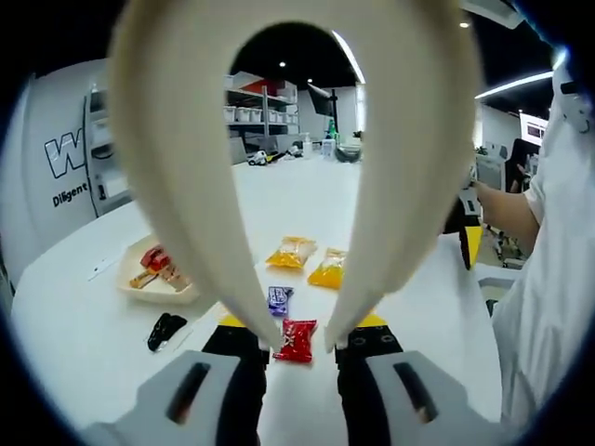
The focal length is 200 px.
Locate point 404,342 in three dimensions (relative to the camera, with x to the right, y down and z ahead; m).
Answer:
(0.092, 0.107, 0.133)

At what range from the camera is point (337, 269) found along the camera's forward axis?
213mm

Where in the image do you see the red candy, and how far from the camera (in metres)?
(296, 340), 0.140 metres

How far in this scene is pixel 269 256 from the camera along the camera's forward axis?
0.271m

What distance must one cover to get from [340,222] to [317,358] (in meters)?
0.262

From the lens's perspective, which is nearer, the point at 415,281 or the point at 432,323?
the point at 432,323

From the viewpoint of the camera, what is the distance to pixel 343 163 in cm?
105.5

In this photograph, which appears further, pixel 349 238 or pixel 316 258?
pixel 349 238

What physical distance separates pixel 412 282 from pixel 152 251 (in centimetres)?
37.7

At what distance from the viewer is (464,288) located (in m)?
0.173

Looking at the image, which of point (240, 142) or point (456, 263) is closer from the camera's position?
point (456, 263)

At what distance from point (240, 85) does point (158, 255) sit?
3949 mm

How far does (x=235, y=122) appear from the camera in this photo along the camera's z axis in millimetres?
2589

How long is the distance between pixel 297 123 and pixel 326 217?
4.335 meters

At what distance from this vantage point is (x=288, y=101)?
3705mm

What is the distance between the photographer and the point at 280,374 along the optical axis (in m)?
0.118

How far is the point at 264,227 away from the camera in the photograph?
359 mm

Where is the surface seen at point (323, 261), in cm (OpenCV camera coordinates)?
(2.6, 4.7, 23.3)

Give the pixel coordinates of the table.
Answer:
[84,344]
